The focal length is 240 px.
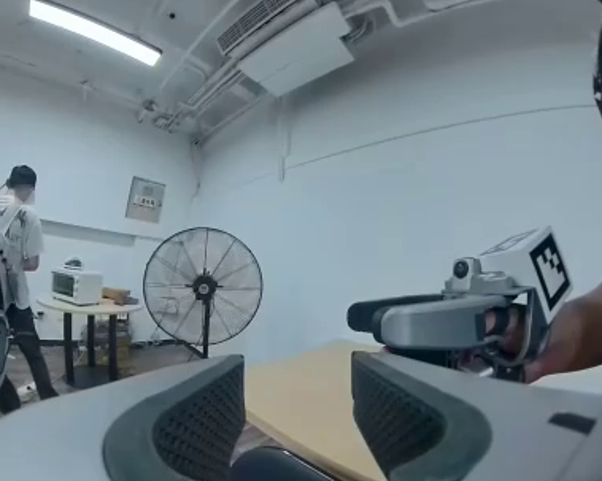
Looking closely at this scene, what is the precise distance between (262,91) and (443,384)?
10.527ft

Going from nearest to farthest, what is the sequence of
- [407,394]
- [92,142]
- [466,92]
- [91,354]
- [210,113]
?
[407,394] → [466,92] → [91,354] → [92,142] → [210,113]

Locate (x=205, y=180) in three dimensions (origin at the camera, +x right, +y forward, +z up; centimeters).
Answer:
(-138.3, 330.6, 88.3)

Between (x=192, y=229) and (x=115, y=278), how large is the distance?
2140 mm

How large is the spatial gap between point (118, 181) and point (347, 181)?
9.466ft

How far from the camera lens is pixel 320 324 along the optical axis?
1.79 metres

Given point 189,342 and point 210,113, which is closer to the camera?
point 189,342

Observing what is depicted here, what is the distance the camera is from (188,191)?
3440 mm

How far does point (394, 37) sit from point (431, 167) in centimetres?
135.2

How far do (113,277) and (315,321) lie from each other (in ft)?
8.82

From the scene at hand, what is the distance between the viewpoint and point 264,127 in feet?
8.55

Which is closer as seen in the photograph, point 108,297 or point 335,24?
point 335,24

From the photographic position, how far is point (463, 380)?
65mm

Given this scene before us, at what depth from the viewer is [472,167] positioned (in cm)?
125.6

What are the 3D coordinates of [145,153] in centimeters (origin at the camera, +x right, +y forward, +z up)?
(-217.5, 291.7, 123.3)

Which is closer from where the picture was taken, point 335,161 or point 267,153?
point 335,161

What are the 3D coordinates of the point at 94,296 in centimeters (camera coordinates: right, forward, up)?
(-178.8, 167.1, -47.8)

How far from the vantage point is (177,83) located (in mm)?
2454

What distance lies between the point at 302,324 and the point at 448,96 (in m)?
2.04

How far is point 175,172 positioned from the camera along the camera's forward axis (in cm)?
327.4

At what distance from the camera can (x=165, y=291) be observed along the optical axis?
1430 millimetres

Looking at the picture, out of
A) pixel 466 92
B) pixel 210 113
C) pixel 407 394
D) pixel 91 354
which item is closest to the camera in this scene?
pixel 407 394

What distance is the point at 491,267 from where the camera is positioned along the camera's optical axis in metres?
0.18
